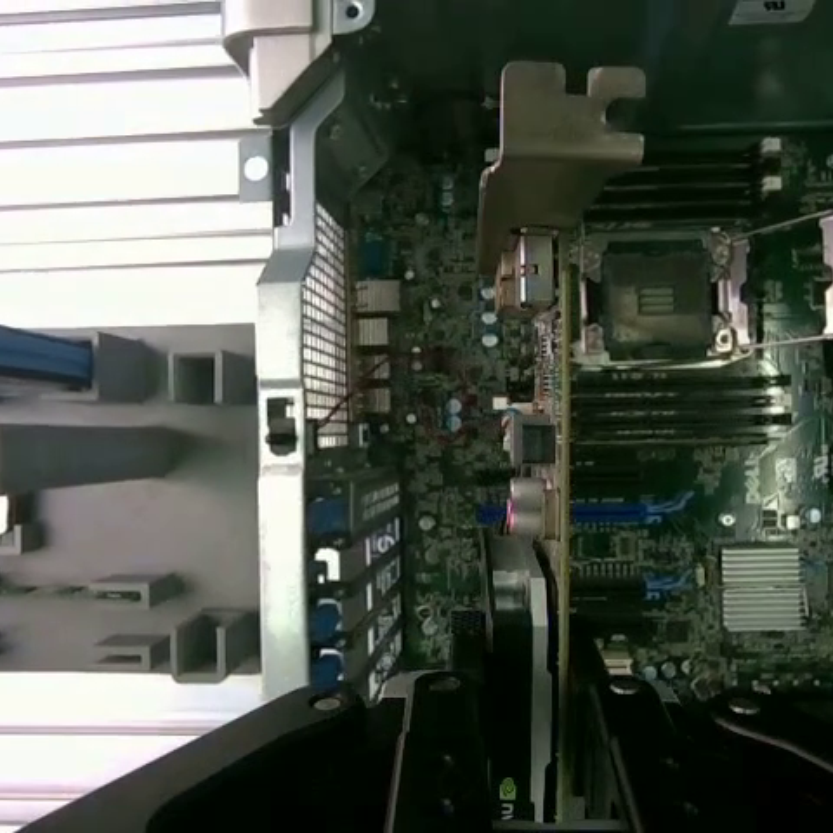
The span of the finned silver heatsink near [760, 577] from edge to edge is 42 millimeters.
